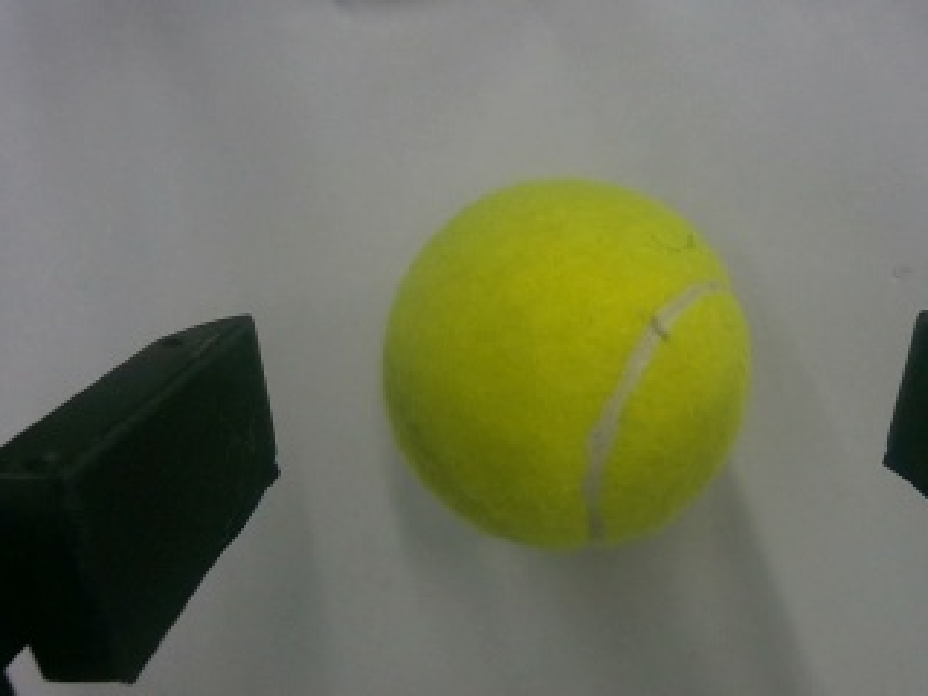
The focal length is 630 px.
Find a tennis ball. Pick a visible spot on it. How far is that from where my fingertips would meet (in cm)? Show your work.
Where the fingertips would meet: pixel (585, 384), depth ≈ 11.2 cm
Tennis ball: pixel (569, 346), depth ≈ 8.7 cm
Ahead = object depth − fingertip depth = 8.7 − 11.2 = -2.5 cm
Right of the fingertips ≈ -0.4 cm
Down from the fingertips ≈ -0.7 cm
Total distance = √(ahead² + right² + down²) = √((-2.5)² + (-0.4)² + (-0.7)²) = 2.6 cm
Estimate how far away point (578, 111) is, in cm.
17.2
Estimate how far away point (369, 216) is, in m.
0.165
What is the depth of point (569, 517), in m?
0.095
